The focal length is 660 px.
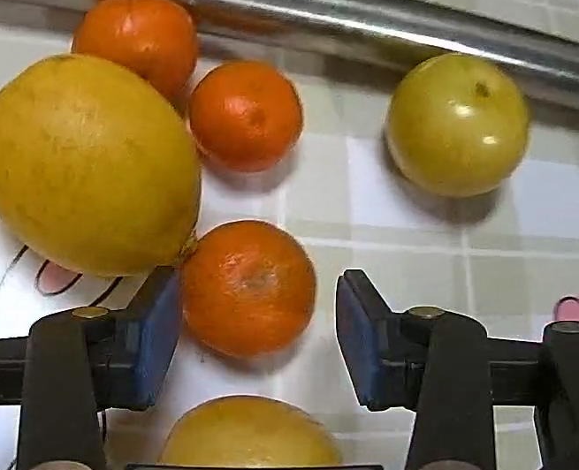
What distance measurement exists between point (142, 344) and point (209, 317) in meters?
0.063

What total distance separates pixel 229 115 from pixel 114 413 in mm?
93

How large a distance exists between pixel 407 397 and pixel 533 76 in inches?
6.52

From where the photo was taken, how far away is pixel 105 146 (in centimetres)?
15.1

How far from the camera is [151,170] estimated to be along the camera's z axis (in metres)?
0.156

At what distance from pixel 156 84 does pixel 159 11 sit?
22mm

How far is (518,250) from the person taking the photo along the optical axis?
23.1cm

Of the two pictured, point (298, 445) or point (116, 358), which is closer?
point (116, 358)

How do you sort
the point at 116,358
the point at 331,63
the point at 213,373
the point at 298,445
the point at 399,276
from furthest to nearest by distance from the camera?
the point at 331,63
the point at 399,276
the point at 213,373
the point at 298,445
the point at 116,358

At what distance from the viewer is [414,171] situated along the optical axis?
0.695 feet

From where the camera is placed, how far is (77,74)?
0.153 metres

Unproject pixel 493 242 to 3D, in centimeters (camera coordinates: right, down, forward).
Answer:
(7.3, 0.4, 23.0)

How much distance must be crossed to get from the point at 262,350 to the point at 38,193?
7.2cm

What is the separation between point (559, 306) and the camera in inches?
8.96

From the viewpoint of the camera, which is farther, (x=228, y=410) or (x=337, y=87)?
(x=337, y=87)

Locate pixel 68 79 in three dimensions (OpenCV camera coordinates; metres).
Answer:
(-0.054, -0.037, 0.151)

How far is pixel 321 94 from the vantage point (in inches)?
9.13

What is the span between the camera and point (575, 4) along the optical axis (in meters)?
0.291

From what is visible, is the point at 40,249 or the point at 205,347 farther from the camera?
the point at 205,347

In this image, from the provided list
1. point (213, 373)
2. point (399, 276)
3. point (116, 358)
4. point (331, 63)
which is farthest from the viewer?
point (331, 63)

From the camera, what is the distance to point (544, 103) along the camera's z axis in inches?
10.17

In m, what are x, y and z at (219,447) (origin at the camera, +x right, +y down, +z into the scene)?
(-0.015, 0.049, 0.145)

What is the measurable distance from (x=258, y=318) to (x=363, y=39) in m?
0.105
